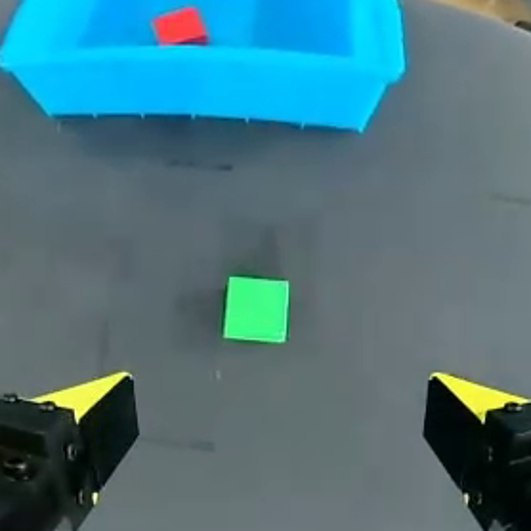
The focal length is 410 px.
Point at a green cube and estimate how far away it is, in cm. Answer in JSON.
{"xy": [258, 312], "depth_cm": 18.7}
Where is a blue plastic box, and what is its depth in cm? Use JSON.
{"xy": [197, 81], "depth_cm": 20.0}
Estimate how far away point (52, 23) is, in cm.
20.5
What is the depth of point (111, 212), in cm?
21.8
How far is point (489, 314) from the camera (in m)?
0.227
